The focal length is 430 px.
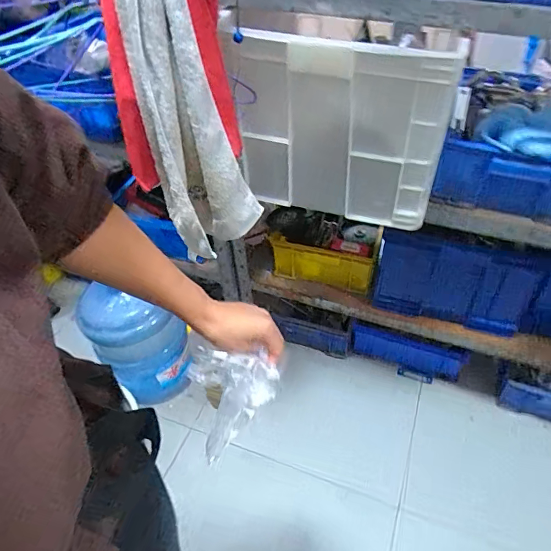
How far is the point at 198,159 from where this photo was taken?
707 mm

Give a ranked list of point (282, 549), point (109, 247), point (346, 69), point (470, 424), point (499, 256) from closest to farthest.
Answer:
point (109, 247), point (346, 69), point (499, 256), point (282, 549), point (470, 424)

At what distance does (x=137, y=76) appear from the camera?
62.0 centimetres

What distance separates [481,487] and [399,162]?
3.033 ft

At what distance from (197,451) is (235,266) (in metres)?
0.50

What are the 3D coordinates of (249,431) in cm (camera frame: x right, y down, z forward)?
(-6.7, 42.7, 124.9)

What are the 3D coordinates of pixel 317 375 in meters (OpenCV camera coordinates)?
(0.135, 0.307, 1.370)

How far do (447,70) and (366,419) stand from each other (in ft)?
3.29

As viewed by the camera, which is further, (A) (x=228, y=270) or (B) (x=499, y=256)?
(A) (x=228, y=270)

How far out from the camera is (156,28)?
0.57 m

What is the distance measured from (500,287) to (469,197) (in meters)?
0.27

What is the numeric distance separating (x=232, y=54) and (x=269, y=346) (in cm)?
45.3

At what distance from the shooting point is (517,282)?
3.105 feet

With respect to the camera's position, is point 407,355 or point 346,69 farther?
point 407,355

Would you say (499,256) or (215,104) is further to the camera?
(499,256)

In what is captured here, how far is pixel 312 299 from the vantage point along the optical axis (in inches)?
47.58

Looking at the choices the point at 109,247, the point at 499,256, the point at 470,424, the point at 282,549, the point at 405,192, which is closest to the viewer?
the point at 109,247

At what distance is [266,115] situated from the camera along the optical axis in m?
0.72

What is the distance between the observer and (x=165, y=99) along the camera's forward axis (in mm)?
638

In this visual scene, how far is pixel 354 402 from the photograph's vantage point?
132.1 cm

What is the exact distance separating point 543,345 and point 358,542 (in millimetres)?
657

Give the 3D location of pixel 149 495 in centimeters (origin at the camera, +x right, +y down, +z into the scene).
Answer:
(-16.6, 29.3, 62.9)

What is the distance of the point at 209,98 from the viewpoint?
2.117ft
